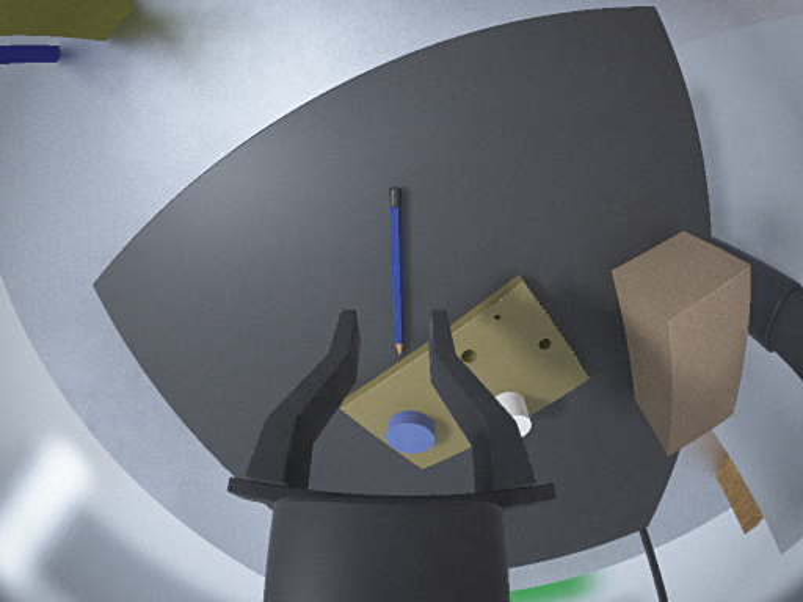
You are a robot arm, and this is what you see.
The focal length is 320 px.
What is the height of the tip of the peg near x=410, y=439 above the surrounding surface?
1.5 cm
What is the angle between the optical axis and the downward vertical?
26 deg
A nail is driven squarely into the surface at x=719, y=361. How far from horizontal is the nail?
90 deg
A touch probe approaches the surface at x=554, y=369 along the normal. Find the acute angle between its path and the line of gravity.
0 deg
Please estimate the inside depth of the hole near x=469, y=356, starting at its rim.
0.8 cm
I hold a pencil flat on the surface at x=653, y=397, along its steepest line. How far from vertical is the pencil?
0 deg
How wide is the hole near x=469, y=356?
1.2 cm
